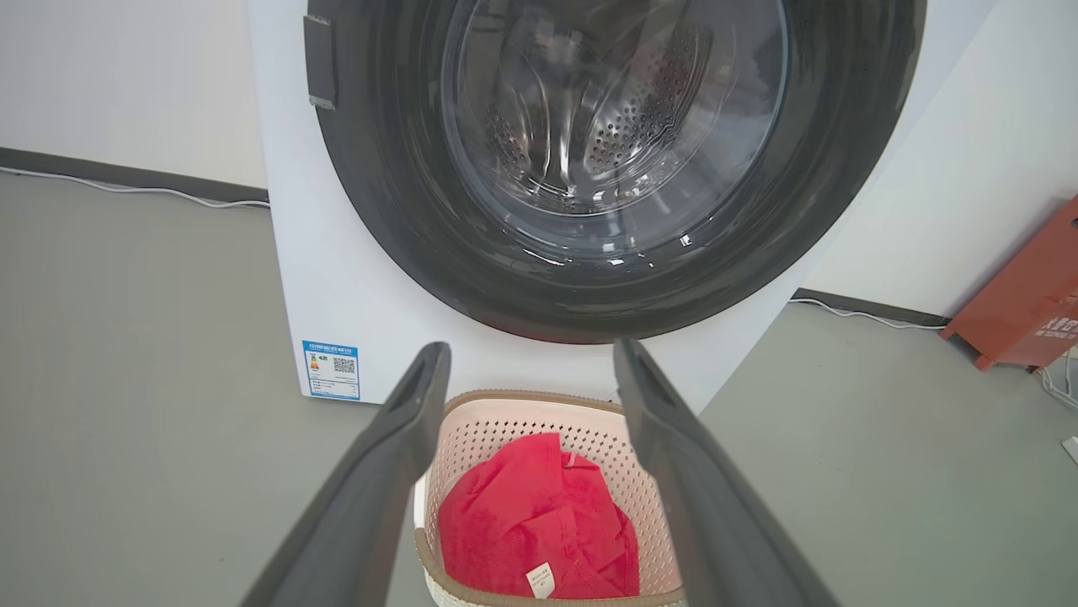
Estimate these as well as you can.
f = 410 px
1. In this wrist photo, which way must the blue sticker at 331,359 be shifted sideways to sit at the horizontal centre?
Right.
2. From what you can see, is the blue sticker at 331,359 narrow enough to fit between fingers opened to 2.1 in? Reply YES or NO.
NO.
3. what's the camera-frame offset from the blue sticker at 331,359 to the laundry basket at 492,416 (left/right, up/down, forward/back)?
8.7 in to the right, 2.7 in down, 0.9 in back.
